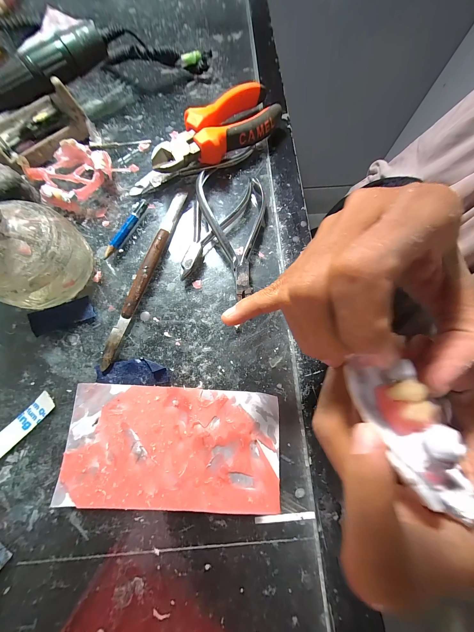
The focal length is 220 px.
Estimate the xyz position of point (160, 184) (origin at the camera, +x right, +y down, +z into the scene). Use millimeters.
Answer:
(-73, -126, 213)

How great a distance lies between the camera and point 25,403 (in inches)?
6.45

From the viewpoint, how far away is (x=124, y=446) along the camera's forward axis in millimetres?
155

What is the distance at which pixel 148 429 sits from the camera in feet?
0.519

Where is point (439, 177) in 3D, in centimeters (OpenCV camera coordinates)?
(18.0, -12.3, 19.8)

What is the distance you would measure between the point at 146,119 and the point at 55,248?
0.654 feet

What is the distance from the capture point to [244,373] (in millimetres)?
176

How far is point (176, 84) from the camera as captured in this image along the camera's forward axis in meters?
0.267

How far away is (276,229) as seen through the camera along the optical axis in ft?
0.702

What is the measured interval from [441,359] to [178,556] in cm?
18.7

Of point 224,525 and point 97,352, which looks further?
point 97,352

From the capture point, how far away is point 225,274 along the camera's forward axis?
19.8 centimetres

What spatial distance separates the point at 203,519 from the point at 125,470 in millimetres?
61

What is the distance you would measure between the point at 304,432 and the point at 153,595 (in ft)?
0.434

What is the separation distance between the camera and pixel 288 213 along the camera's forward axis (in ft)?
0.724

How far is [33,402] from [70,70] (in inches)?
11.97

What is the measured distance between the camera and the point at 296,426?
0.166 meters

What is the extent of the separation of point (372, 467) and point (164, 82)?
0.407m

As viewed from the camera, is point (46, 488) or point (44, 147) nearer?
point (46, 488)

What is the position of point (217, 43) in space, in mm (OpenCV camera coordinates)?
(-25, -361, 295)
